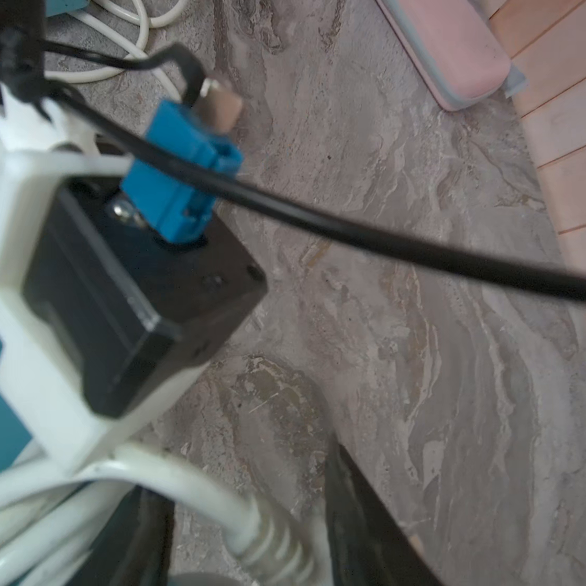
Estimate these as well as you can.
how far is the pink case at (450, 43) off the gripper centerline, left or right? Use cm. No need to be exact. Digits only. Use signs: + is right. +19
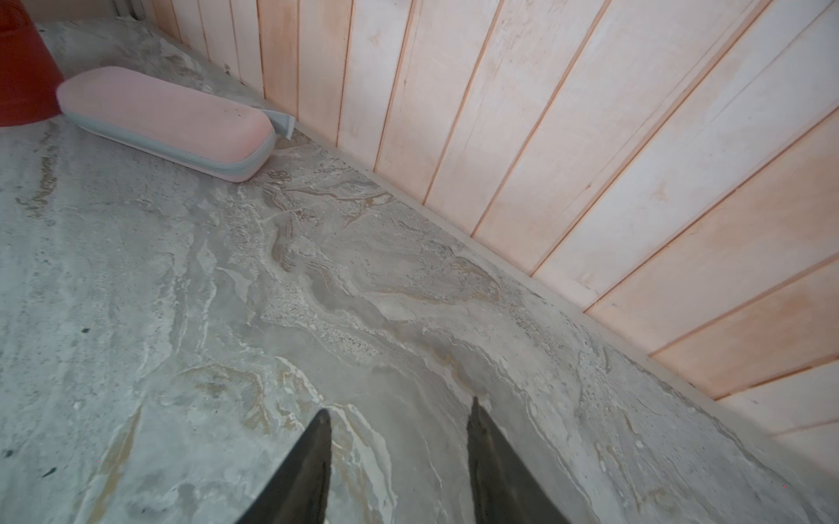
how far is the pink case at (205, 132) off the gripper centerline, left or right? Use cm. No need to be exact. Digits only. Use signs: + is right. -18
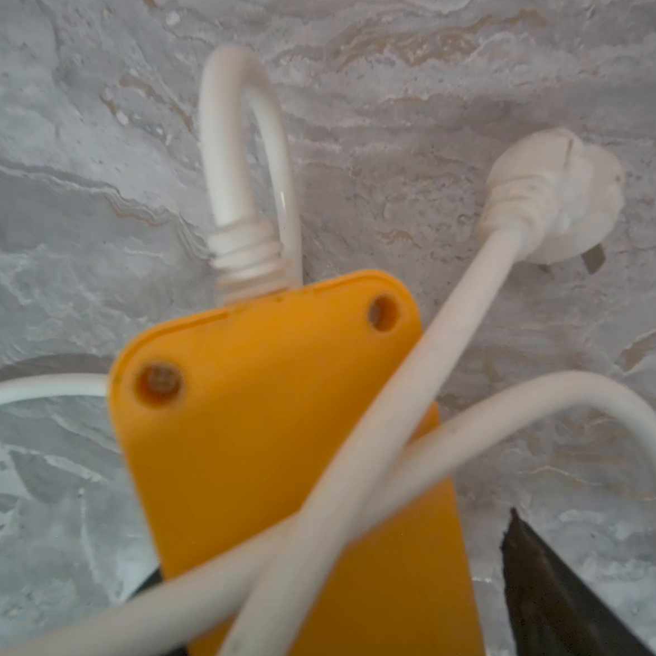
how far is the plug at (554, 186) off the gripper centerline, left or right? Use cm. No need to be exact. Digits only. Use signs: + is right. +5
